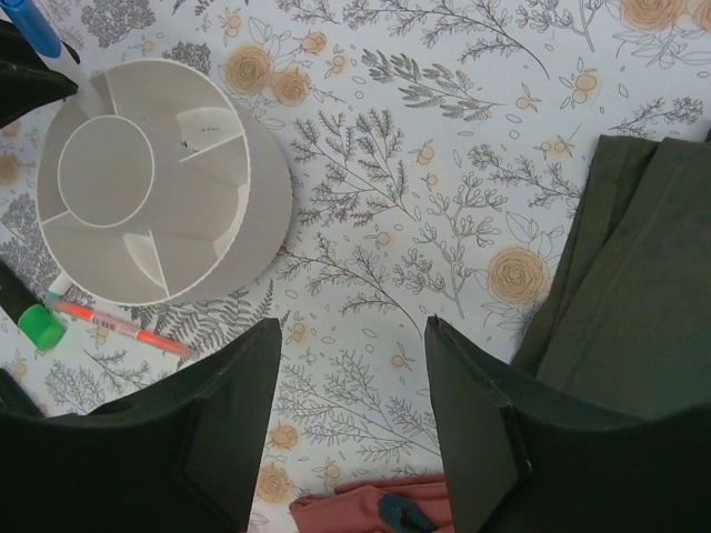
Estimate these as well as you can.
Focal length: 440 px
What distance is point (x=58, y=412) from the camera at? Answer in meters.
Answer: 0.379 m.
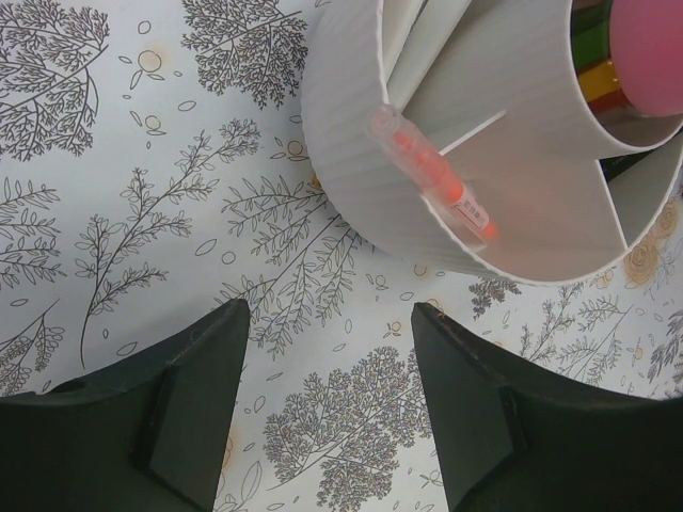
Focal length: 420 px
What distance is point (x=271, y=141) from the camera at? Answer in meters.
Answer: 0.200 m.
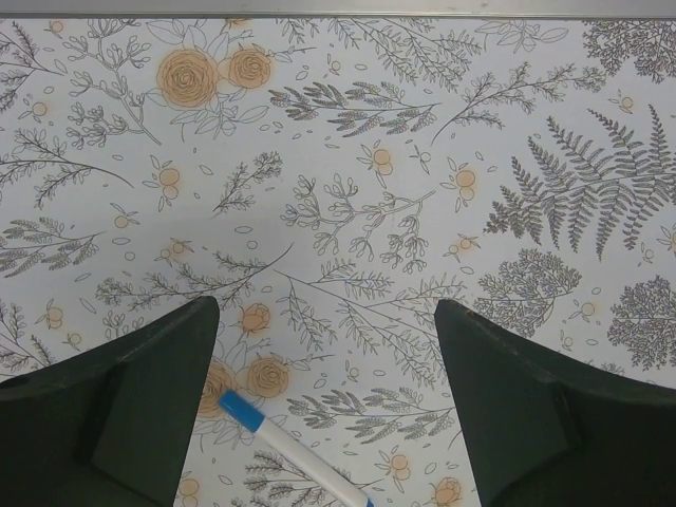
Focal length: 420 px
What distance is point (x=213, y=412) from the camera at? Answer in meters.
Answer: 0.269 m.
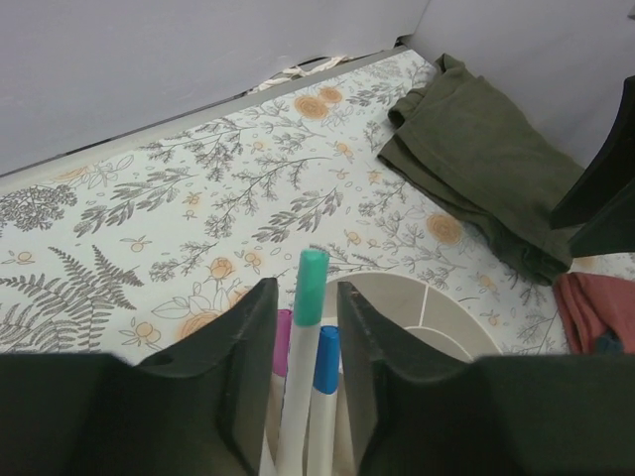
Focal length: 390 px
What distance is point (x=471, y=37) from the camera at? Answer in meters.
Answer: 0.569 m.
